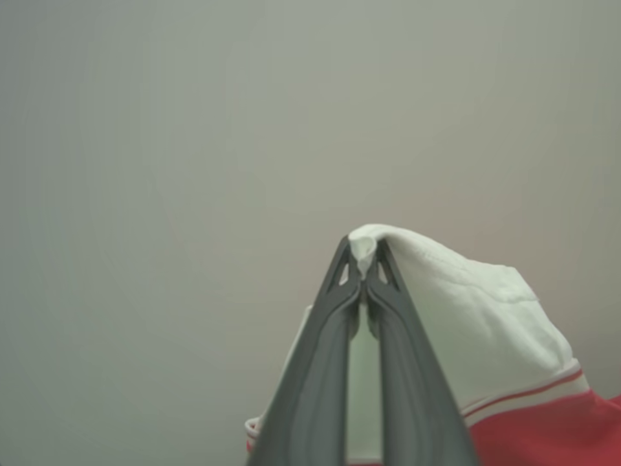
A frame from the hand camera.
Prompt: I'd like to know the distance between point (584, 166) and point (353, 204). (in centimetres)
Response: 27 cm

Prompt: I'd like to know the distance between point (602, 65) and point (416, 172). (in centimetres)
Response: 25 cm

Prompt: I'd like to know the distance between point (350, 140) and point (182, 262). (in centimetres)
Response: 22 cm

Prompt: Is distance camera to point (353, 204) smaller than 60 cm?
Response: Yes

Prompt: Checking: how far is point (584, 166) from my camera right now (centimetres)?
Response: 32 cm

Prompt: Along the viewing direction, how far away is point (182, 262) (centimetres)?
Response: 34 cm

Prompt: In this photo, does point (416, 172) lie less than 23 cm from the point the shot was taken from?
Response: No

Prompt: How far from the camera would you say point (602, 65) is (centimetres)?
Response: 30 cm

